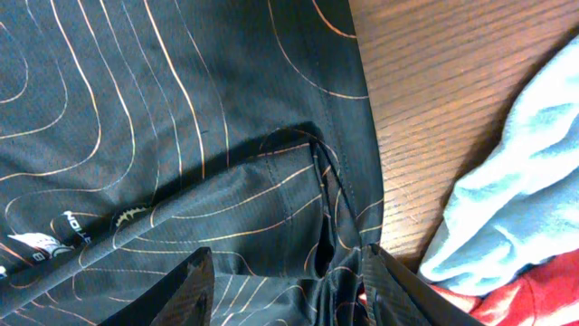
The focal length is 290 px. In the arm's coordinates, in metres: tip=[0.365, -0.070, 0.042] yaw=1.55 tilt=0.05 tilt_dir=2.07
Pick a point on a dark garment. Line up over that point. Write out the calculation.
Dark garment: at (187, 136)
Spot straight below the gripper: (283, 194)
Offset right in the image ≈ -0.043 m
Offset up in the image ≈ 0.028 m
Image right, in the arm's axes = (cos(yaw), sin(yaw)) = (cos(1.55), sin(1.55)) = (0.021, 1.000)
Image up, in the arm's axes = (-sin(yaw), cos(yaw)) = (-1.000, 0.021)
Move = offset right × image right + offset up × image up = -0.043 × (0.021, 1.000) + 0.028 × (-1.000, 0.021) = (-0.029, -0.042) m
Goal = tip + move = (0.365, -0.070) + (-0.029, -0.042) = (0.336, -0.112) m
Distance to move = √((-0.029)² + (-0.042)²) = 0.051 m
Lined up before moving (within 0.02 m)? 0.051 ≥ 0.02, so no
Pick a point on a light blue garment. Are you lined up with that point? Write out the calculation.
Light blue garment: at (509, 226)
Spot straight below the gripper: (283, 194)
Offset right in the image ≈ 0.108 m
Offset up in the image ≈ -0.015 m
Image right, in the arm's axes = (cos(yaw), sin(yaw)) = (cos(1.55), sin(1.55)) = (0.021, 1.000)
Image up, in the arm's axes = (-sin(yaw), cos(yaw)) = (-1.000, 0.021)
Move = offset right × image right + offset up × image up = 0.108 × (0.021, 1.000) + (-0.015) × (-1.000, 0.021) = (0.017, 0.108) m
Goal = tip + move = (0.365, -0.070) + (0.017, 0.108) = (0.382, 0.038) m
Distance to move = √(0.017² + 0.108²) = 0.109 m
Lined up (within 0.02 m)? 0.109 ≥ 0.02, so no
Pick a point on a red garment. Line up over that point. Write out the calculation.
Red garment: at (536, 302)
Spot straight below the gripper: (283, 194)
Offset right in the image ≈ 0.127 m
Offset up in the image ≈ -0.054 m
Image right, in the arm's axes = (cos(yaw), sin(yaw)) = (cos(1.55), sin(1.55)) = (0.021, 1.000)
Image up, in the arm's axes = (-sin(yaw), cos(yaw)) = (-1.000, 0.021)
Move = offset right × image right + offset up × image up = 0.127 × (0.021, 1.000) + (-0.054) × (-1.000, 0.021) = (0.057, 0.126) m
Goal = tip + move = (0.365, -0.070) + (0.057, 0.126) = (0.422, 0.056) m
Distance to move = √(0.057² + 0.126²) = 0.138 m
Lined up before moving (within 0.02 m)? 0.138 ≥ 0.02, so no
